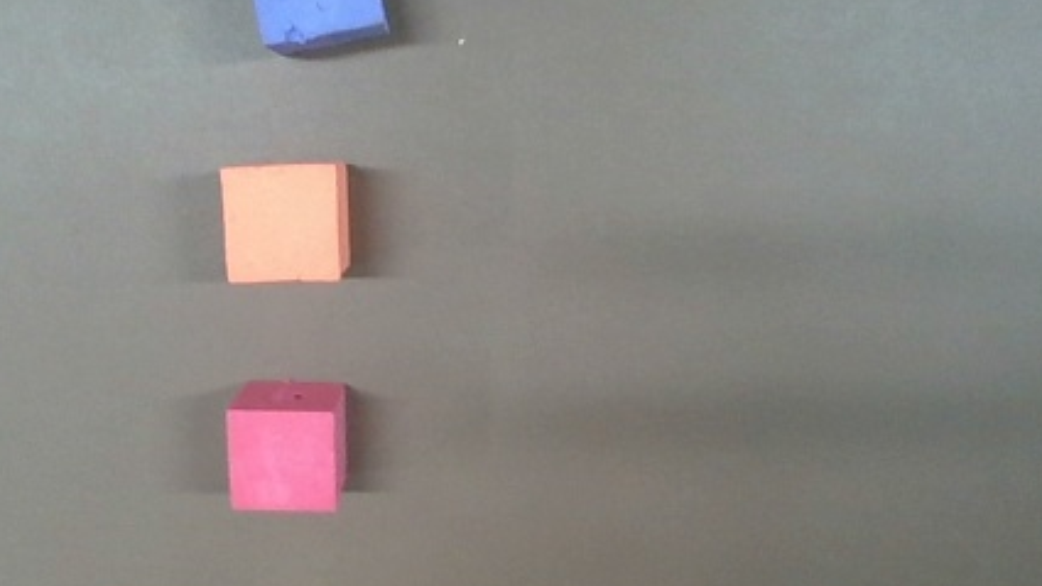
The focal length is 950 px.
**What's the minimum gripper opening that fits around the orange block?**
About 6.3 cm.

